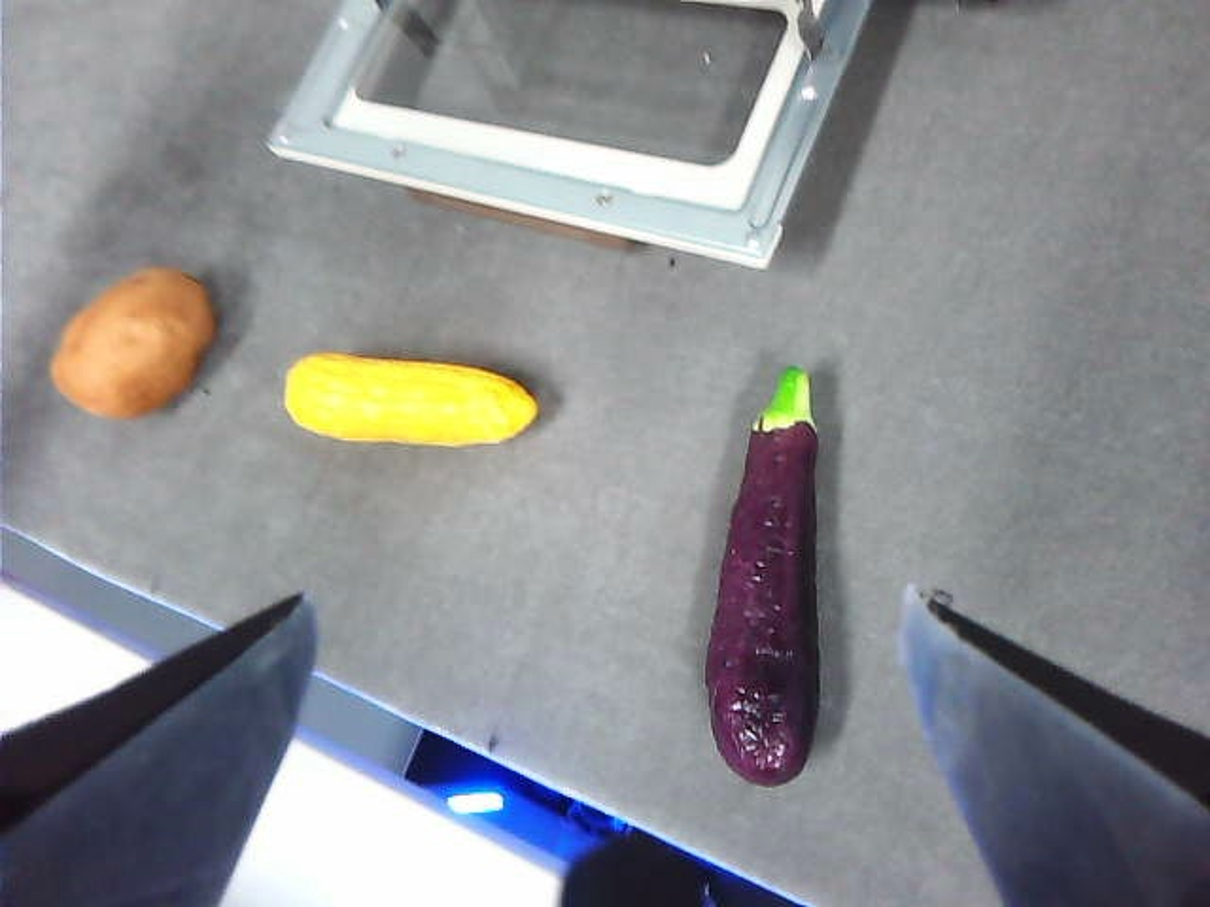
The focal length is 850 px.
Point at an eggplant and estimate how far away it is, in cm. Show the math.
Pixel: (762, 656)
Edges: (761, 414), (761, 783)
Apparent span = 783 - 414 = 369 px
Real span ≈ 14.9 cm
Distance = focal length · real span / apparent span = 850 · 14.9 / 369 = 34.3 cm
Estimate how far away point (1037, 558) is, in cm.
35.0
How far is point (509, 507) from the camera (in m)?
0.422
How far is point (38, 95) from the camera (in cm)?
59.9
